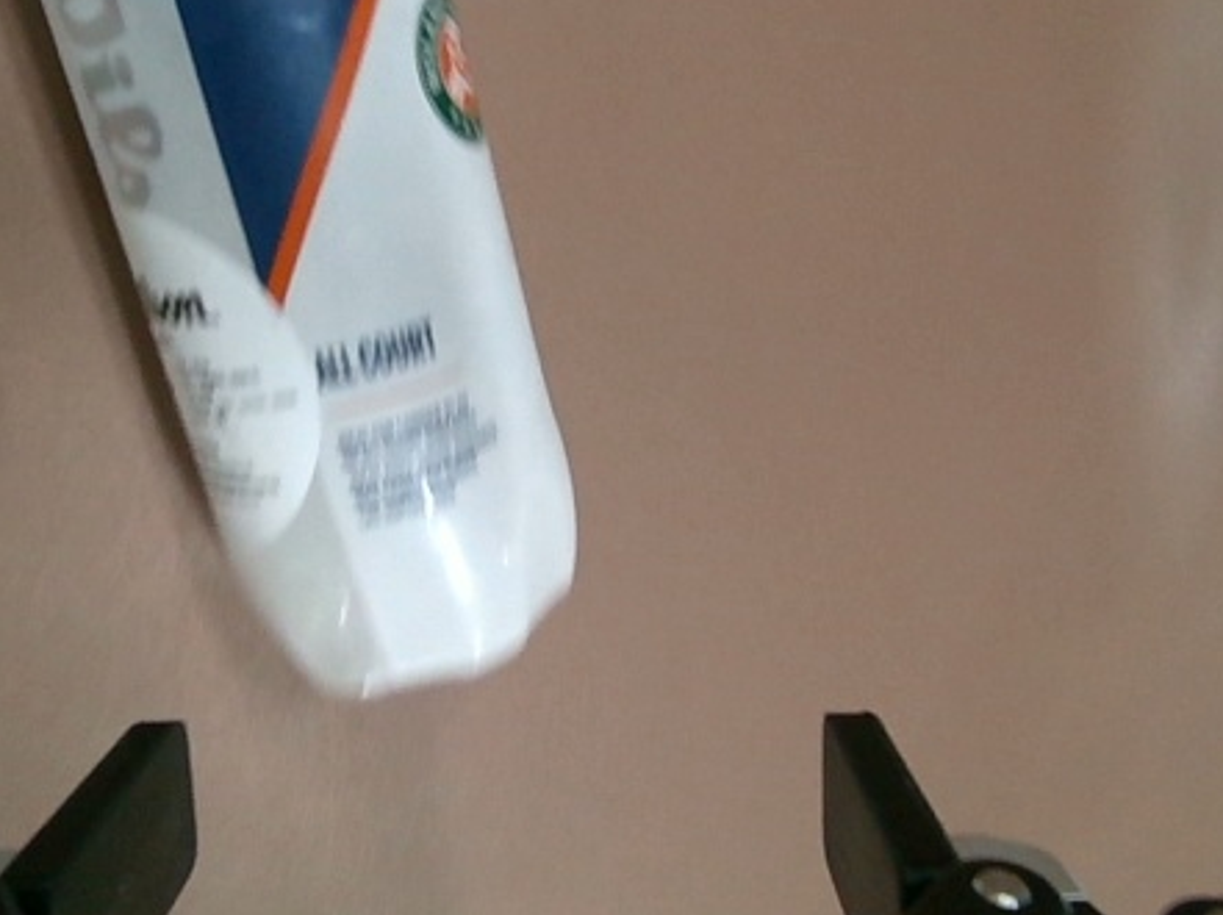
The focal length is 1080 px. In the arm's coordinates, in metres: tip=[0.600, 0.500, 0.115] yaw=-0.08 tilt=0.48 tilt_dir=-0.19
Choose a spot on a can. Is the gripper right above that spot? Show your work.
Can: pixel (284, 206)
Going straight down, the gripper lands at: (377, 589)
Offset right in the picture: about -0.015 m
Offset up in the picture: about 0.079 m
Picture right, in the arm's axes = (cos(yaw), sin(yaw)) = (cos(-0.08), sin(-0.08)) = (0.997, -0.080)
Picture up, in the arm's axes = (-sin(yaw), cos(yaw)) = (0.080, 0.997)
Move = offset right * picture right + offset up * picture up = -0.015 * (0.997, -0.080) + 0.079 * (0.080, 0.997) = (-0.009, 0.080) m
New position = tip + move = (0.600, 0.500) + (-0.009, 0.080) = (0.591, 0.580) m
Length of the move = sqrt((-0.009)^2 + 0.080^2) = 0.081 m
Lined up (within 0.02 m)? 0.081 >= 0.02, so no
